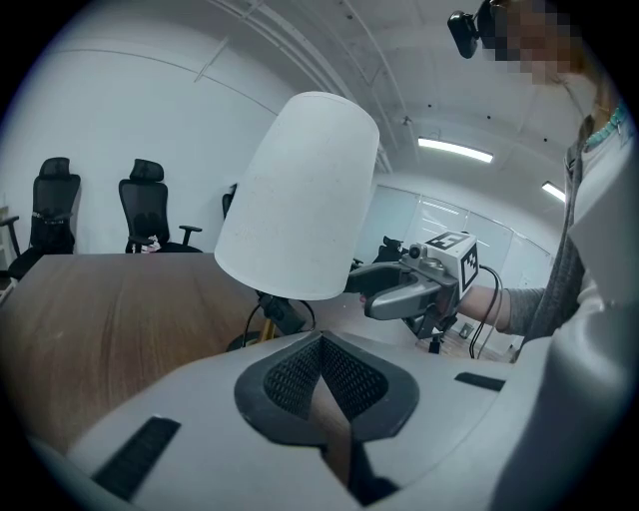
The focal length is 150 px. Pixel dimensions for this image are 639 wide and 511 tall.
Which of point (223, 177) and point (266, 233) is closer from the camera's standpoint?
point (266, 233)

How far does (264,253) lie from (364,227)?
378.8 cm

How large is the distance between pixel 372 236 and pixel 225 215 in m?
3.08

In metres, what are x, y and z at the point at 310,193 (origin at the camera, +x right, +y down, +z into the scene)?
(-0.007, -0.046, 0.102)

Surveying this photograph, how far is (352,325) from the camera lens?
45.9cm

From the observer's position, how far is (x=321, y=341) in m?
0.10

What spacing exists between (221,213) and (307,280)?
6.043 ft

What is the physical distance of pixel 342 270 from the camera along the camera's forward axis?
135mm

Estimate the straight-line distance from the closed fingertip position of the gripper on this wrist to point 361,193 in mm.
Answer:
115

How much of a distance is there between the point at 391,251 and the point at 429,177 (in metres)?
2.19

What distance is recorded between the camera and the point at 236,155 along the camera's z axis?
1346 millimetres

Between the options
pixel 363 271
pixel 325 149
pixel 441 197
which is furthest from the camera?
pixel 441 197

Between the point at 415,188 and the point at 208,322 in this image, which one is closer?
the point at 208,322

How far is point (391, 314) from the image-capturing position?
15.3 cm

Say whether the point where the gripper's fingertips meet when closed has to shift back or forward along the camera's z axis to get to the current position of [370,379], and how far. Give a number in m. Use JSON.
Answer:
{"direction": "back", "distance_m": 0.047}

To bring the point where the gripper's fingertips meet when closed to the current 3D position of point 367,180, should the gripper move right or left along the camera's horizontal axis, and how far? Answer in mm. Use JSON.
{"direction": "right", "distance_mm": 37}

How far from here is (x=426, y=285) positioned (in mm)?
157

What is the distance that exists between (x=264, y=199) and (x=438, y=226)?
3.55 m

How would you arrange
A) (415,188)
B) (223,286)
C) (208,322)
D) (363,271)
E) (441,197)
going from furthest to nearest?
(415,188) → (441,197) → (223,286) → (208,322) → (363,271)

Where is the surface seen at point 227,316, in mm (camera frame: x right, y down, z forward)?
(-218, 141, 309)

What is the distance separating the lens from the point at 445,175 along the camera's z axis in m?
2.42

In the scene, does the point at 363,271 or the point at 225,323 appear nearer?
the point at 363,271

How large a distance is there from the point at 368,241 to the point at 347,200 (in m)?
3.64

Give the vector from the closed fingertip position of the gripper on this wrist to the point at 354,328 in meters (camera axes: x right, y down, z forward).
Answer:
(0.103, 0.175, 0.336)

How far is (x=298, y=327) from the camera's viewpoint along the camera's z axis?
0.466 ft

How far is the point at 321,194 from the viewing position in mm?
104

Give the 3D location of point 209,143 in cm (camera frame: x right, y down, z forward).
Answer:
(-111.3, -115.0, 109.3)
